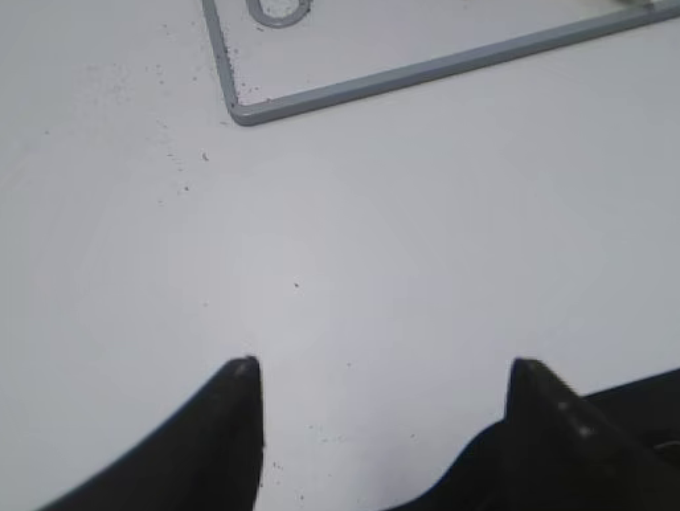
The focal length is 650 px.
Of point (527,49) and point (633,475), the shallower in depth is point (633,475).
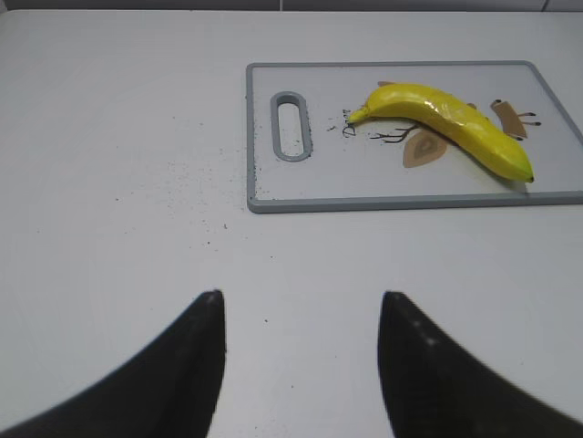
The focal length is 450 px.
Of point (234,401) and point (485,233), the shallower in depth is point (234,401).
